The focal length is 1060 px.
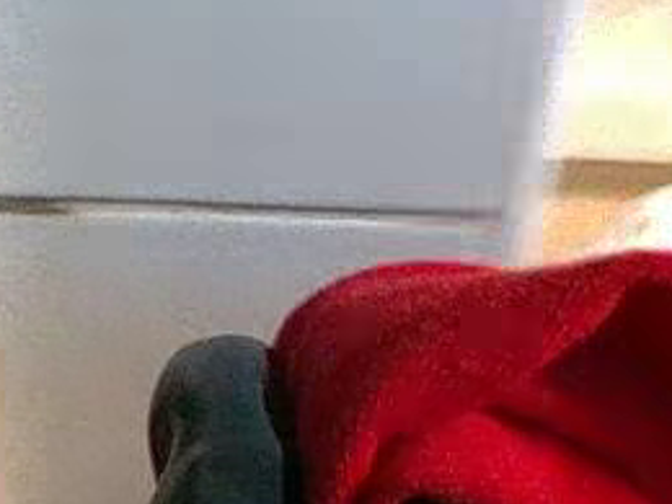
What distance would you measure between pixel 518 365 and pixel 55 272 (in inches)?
8.08

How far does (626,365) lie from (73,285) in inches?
8.10

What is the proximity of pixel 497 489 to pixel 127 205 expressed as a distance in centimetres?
19.7

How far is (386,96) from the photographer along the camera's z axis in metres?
0.237

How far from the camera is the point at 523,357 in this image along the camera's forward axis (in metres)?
0.068

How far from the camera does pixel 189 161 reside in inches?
9.58

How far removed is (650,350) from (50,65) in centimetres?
18.3

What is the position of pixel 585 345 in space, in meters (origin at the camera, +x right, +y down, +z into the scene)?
(0.016, 0.006, 0.072)

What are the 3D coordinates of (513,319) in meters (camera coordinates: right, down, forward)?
(0.011, 0.004, 0.068)

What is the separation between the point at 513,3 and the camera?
8.93 inches

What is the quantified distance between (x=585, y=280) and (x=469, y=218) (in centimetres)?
18.8

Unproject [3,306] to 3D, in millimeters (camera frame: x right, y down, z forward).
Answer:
(-84, 14, 259)

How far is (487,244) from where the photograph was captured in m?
0.260

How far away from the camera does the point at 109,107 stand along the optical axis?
234 millimetres

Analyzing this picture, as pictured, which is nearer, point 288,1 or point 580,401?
point 580,401

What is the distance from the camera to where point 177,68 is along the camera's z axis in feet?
0.757

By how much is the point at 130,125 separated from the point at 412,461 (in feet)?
0.611

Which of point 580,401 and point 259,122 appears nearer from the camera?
point 580,401

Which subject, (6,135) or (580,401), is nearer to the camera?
(580,401)

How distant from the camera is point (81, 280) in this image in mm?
259

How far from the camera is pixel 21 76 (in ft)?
0.746
